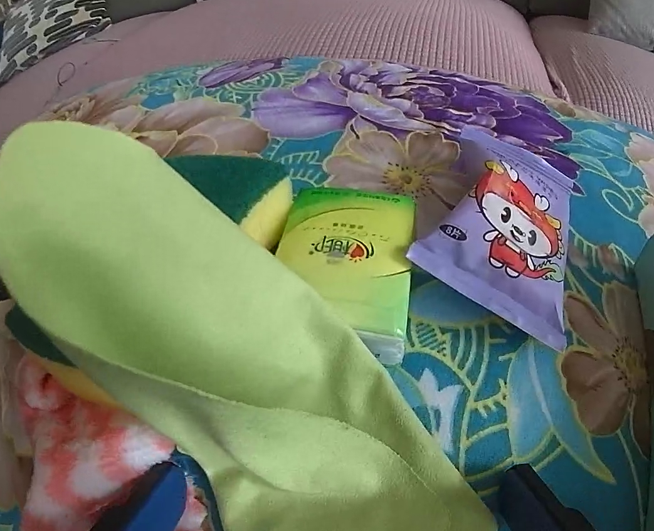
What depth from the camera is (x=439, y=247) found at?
0.407 feet

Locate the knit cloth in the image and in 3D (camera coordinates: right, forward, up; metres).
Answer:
[101,474], at (-0.062, 0.079, -0.052)

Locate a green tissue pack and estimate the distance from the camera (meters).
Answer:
[351, 249], 0.127 meters

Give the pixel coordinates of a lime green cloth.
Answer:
[239,362]

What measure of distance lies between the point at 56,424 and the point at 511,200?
17.7 cm

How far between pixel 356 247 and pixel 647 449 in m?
0.130

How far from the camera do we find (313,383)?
0.103 metres

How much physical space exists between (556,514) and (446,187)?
145mm

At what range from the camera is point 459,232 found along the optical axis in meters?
0.125

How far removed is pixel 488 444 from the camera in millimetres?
102

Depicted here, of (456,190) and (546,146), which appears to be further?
(546,146)

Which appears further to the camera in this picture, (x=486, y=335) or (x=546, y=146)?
(x=546, y=146)

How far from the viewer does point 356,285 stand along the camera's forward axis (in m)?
0.119

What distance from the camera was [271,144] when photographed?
8.35 inches

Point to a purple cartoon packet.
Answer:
[509,230]

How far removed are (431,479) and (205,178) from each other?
0.403 ft

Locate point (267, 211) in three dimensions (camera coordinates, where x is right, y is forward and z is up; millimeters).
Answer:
(-20, 129, 19)

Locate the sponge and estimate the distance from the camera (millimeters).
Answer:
(232, 179), 131 millimeters

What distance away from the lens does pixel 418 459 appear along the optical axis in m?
0.097

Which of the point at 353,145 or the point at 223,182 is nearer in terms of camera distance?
the point at 223,182

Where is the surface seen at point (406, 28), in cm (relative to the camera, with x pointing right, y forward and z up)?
(7.9, 35.3, 26.1)

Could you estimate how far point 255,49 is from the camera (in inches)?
13.69
